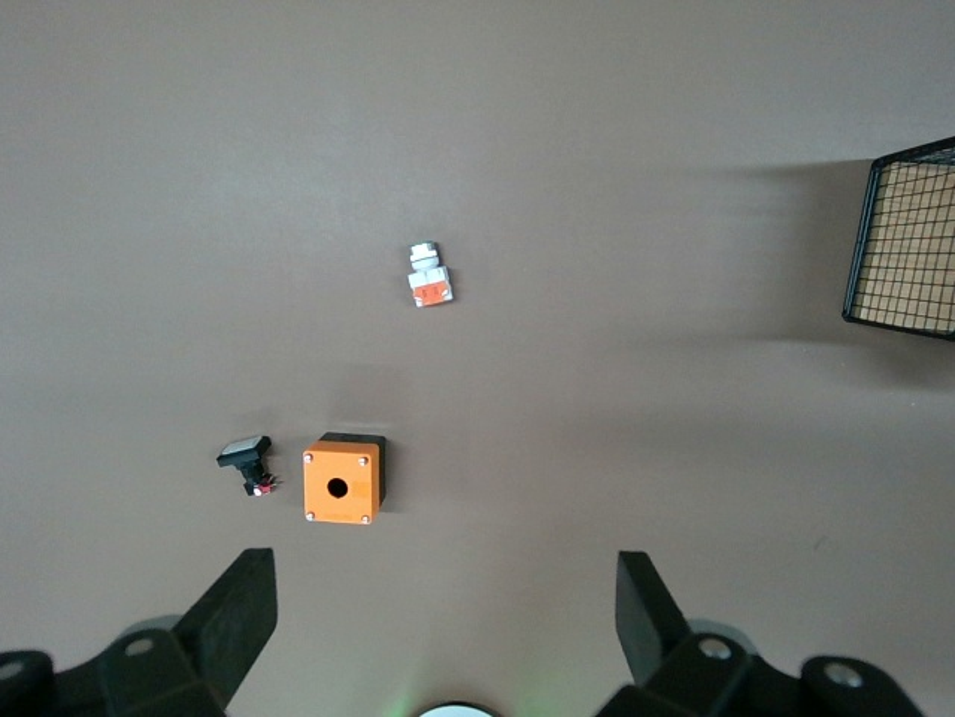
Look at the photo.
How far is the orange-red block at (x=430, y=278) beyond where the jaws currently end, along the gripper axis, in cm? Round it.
about 43 cm
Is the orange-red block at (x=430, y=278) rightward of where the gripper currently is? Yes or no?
no
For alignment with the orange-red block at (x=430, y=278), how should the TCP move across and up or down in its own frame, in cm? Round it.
left 4 cm, then up 11 cm
